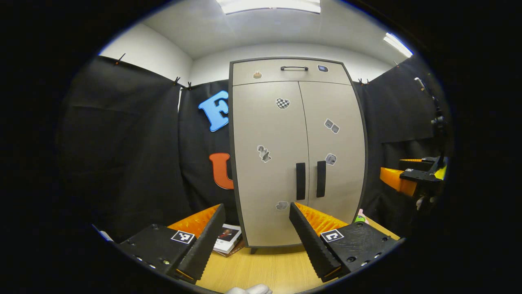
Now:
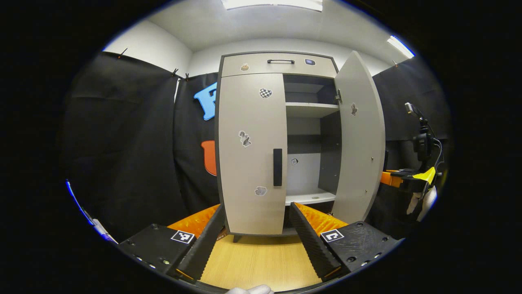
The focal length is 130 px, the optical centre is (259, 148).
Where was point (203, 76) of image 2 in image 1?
[207, 84]
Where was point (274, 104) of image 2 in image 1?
[292, 115]
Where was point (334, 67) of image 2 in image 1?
[346, 74]
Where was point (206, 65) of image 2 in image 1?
[208, 73]
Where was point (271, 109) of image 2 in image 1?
[290, 120]
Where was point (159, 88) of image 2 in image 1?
[161, 98]
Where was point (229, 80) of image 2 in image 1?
[242, 89]
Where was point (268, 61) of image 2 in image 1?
[281, 68]
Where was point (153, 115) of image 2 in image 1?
[156, 126]
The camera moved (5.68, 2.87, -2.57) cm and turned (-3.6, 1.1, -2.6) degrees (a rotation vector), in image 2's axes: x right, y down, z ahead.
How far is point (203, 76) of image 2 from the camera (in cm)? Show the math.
Match in image 1: (207, 84)
Lens distortion: too large to triangulate
Depth ≈ 89.2 cm
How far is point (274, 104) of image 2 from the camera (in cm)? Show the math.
Match in image 1: (292, 115)
Lens distortion: too large to triangulate
Depth ≈ 43.0 cm
